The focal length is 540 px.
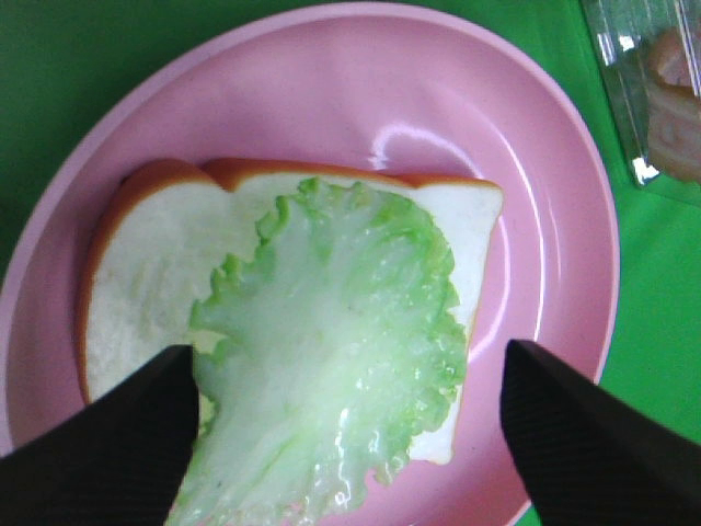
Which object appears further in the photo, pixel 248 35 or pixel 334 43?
pixel 334 43

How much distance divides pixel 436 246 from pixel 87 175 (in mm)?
105

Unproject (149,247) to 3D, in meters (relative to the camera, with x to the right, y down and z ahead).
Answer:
(-0.053, 0.002, 0.143)

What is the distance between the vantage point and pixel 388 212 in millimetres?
168

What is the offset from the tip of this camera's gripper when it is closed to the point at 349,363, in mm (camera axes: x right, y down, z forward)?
(1, 8, 50)

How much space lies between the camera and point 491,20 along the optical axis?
0.659 ft

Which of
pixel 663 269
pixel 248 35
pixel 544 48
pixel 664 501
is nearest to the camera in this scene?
pixel 664 501

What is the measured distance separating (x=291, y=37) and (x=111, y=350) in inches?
3.79

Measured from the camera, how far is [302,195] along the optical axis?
0.509 ft

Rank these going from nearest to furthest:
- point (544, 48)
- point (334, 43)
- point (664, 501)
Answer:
point (664, 501), point (334, 43), point (544, 48)

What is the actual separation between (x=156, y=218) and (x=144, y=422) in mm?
64

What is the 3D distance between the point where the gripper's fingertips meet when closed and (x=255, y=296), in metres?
0.043

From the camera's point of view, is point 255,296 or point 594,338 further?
point 594,338

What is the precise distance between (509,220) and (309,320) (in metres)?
0.097

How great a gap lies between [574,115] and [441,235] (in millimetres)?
60

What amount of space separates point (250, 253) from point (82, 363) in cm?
5.2

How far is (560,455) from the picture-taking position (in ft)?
0.309

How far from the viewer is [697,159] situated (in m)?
0.210

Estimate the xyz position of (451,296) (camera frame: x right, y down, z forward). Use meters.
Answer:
(0.036, 0.020, 0.187)

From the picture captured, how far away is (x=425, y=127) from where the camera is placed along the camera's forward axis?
0.185 meters

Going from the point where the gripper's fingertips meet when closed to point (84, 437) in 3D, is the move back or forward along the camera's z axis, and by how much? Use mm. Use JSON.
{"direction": "back", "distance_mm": 40}

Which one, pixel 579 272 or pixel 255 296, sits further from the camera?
pixel 579 272

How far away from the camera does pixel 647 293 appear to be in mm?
270

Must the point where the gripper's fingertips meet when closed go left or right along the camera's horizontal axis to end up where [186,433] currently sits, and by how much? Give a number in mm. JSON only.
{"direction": "left", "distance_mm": 33}

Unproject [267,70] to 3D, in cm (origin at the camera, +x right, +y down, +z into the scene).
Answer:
(-2.3, -4.8, 15.4)

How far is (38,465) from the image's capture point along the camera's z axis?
0.073m

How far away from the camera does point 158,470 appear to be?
98 millimetres
